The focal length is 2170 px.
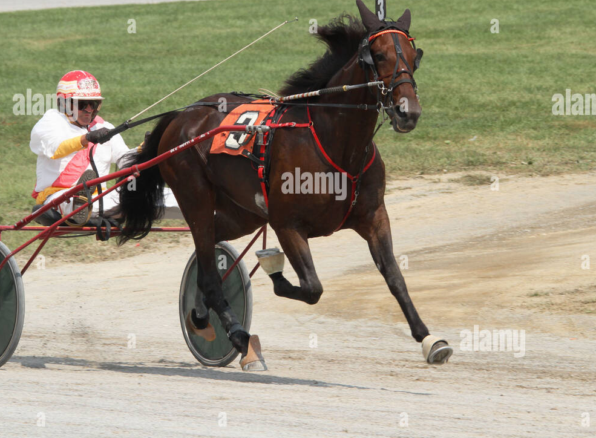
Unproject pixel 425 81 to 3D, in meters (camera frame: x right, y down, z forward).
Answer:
(2.00, -2.16, 34.04)

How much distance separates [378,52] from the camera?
10.7 meters

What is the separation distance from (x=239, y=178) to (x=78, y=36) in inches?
1163

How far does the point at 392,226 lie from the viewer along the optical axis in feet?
69.4

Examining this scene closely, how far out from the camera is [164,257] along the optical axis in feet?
65.9

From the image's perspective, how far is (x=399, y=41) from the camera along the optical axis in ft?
34.8

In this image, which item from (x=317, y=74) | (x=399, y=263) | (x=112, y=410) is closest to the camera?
(x=112, y=410)

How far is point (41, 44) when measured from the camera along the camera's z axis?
40183 mm

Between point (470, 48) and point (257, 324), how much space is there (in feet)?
78.3

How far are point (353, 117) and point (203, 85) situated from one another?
22.6 metres

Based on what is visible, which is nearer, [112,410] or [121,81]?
[112,410]

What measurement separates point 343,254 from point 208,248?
6743 millimetres

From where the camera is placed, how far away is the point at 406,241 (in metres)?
19.9

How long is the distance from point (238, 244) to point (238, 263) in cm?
686

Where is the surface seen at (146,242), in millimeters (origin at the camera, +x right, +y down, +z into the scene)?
(-1480, 233, 21153)

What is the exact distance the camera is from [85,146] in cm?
1299

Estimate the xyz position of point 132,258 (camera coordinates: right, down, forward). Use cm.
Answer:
(-154, 36, 2014)

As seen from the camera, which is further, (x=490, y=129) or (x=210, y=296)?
(x=490, y=129)

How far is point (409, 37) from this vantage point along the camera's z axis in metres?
10.8

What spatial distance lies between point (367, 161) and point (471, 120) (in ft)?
61.0

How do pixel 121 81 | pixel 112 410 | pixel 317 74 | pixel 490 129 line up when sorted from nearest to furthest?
1. pixel 112 410
2. pixel 317 74
3. pixel 490 129
4. pixel 121 81

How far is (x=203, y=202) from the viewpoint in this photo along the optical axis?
1295 centimetres

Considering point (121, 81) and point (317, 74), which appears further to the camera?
point (121, 81)
